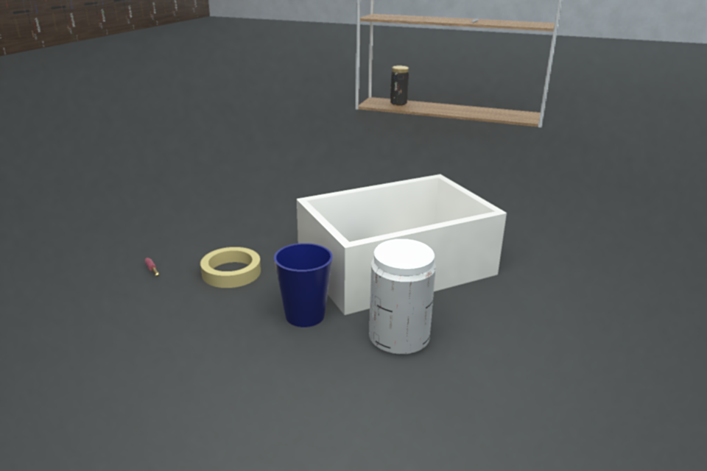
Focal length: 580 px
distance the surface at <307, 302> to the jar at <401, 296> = 155 millimetres
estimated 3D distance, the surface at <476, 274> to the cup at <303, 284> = 333 millimetres
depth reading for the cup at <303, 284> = 836 millimetres
